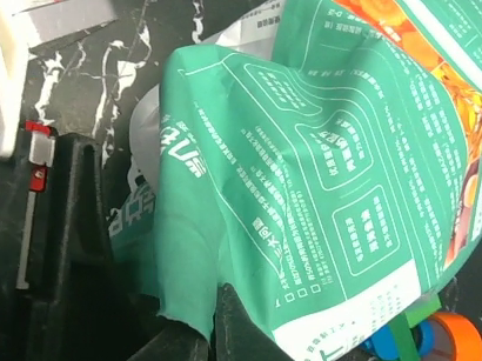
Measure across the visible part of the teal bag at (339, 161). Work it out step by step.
Real span: about 12.9 cm
Opposite edges: (274, 46), (417, 298)
Span in the image = sqrt((417 - 274)^2 + (298 - 46)^2) = 290 px
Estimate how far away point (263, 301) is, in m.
0.151
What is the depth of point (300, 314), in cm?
16.4
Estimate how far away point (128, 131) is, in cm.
31.9
